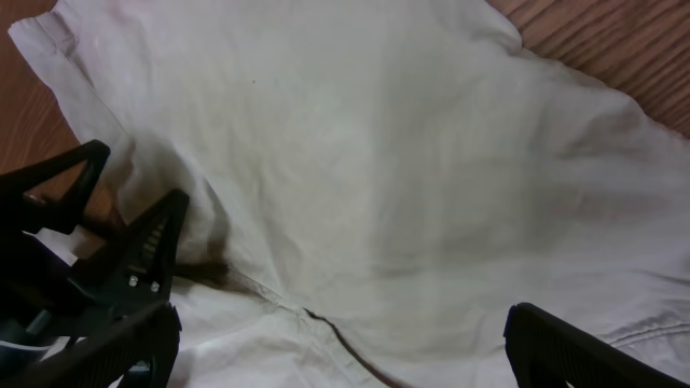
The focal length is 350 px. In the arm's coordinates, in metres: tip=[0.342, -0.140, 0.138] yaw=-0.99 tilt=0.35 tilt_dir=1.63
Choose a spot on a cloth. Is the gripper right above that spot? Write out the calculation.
Cloth: pixel (429, 182)
Where the gripper would land: (410, 190)
Offset right in the image: about 0.012 m
Offset up in the image: about 0.006 m
Image right, in the arm's axes = (cos(yaw), sin(yaw)) = (cos(-0.99), sin(-0.99)) = (0.549, -0.836)
Image up, in the arm's axes = (-sin(yaw), cos(yaw)) = (0.836, 0.549)
Move = offset right * image right + offset up * image up = 0.012 * (0.549, -0.836) + 0.006 * (0.836, 0.549) = (0.012, -0.007) m
Target = tip + move = (0.342, -0.140) + (0.012, -0.007) = (0.354, -0.147) m
Length of the move = sqrt(0.012^2 + (-0.007)^2) = 0.014 m
Lined up (within 0.02 m)? 0.014 < 0.02, so yes
